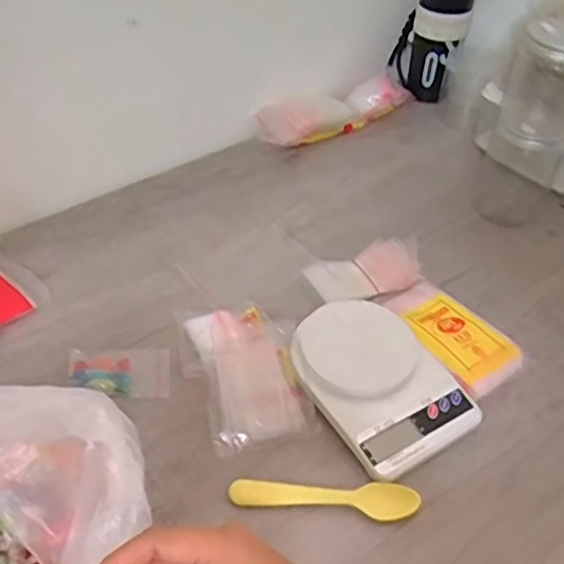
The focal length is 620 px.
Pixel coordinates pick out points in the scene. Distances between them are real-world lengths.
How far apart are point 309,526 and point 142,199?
0.485m

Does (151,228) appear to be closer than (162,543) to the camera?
No

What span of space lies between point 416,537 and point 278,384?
0.594ft

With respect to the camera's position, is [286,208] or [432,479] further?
[286,208]

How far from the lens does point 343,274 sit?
71.3 cm

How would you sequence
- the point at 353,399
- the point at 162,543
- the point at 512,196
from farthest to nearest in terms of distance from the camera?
the point at 512,196 → the point at 353,399 → the point at 162,543

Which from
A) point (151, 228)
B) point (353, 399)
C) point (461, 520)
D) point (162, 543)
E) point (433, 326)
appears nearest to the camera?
point (162, 543)

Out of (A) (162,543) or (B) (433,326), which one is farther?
(B) (433,326)

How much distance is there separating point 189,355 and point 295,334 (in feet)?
0.355

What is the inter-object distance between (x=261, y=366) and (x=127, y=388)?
0.428 feet

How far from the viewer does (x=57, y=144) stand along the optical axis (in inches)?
30.96

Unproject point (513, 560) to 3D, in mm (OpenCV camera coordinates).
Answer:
(185, 222, 493)

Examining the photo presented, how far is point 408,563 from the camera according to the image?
492 millimetres

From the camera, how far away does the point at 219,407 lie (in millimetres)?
578

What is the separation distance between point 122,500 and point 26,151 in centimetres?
53.9

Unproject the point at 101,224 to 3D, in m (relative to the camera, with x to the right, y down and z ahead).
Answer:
(-0.227, -0.072, 0.786)

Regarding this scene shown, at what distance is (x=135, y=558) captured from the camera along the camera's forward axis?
0.902 feet

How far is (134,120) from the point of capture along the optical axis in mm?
790

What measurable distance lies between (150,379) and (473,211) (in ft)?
1.587

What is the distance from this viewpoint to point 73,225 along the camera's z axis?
2.544 feet

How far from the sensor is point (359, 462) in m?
0.554

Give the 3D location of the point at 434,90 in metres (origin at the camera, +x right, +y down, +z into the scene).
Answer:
(0.251, -0.314, 1.027)

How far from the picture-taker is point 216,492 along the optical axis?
0.526 metres
